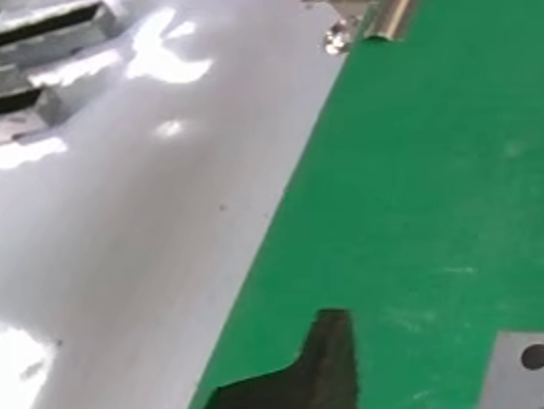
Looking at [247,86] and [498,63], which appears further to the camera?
[247,86]

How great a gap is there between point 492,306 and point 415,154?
0.08m

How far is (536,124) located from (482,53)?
0.167ft

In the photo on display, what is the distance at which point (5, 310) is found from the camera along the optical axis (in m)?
0.62

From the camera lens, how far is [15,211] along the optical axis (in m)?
0.69

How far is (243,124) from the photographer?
2.068ft

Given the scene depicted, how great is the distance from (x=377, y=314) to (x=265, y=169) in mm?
310

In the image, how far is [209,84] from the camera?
67.8 cm

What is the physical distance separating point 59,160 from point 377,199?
42.3 cm

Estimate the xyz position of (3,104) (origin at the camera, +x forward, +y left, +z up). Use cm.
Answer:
(74.6, 19.4, 7.2)

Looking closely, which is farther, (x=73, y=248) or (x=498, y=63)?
(x=73, y=248)

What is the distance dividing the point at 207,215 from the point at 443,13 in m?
0.25

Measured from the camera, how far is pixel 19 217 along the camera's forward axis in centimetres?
68.0

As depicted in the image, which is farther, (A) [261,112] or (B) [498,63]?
(A) [261,112]

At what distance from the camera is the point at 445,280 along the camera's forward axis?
28.5 cm

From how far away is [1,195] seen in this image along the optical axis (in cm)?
70.9

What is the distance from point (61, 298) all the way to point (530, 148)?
0.38 m

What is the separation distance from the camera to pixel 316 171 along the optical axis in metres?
0.35

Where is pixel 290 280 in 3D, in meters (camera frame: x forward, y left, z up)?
(0.317, -0.007, -0.027)

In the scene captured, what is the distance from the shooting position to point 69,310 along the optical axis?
1.946ft

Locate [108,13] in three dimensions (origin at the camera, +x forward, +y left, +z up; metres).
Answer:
(0.769, 0.121, 0.149)
